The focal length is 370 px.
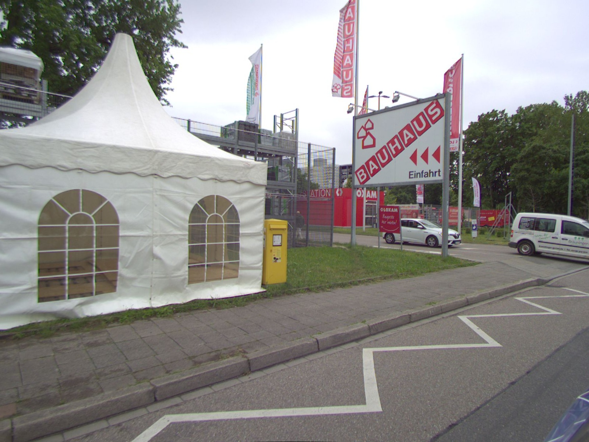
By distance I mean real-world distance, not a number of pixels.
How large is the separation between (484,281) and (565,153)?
45132 mm

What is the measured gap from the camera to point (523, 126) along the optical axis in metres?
62.5

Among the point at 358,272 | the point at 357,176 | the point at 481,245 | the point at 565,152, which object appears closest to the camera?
the point at 358,272

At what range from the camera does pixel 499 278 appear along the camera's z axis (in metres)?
9.31

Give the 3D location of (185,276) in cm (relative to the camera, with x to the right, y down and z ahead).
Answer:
(-208, 101, 703)

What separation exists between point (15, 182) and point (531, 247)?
17289mm

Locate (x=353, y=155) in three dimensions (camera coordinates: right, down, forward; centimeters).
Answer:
(249, -267, 1537)

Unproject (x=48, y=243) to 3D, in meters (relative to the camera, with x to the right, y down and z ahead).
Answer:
(-5.51, 0.48, 8.21)

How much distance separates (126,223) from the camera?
5.34 meters

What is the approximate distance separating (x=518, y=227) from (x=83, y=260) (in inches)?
643

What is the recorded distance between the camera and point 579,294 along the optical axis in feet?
25.8

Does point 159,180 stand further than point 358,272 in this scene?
No

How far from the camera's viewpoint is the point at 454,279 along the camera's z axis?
355 inches

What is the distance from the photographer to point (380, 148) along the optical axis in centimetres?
1442

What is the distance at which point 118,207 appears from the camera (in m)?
5.26

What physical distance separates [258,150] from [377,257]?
5.58m

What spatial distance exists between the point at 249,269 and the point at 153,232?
6.08 ft

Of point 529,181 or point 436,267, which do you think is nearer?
point 436,267

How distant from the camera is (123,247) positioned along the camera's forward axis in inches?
210

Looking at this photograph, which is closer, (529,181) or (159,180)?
(159,180)

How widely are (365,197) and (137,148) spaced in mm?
31175

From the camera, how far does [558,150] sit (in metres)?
44.3

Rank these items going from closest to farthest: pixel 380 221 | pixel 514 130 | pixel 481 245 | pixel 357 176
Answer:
pixel 380 221
pixel 357 176
pixel 481 245
pixel 514 130
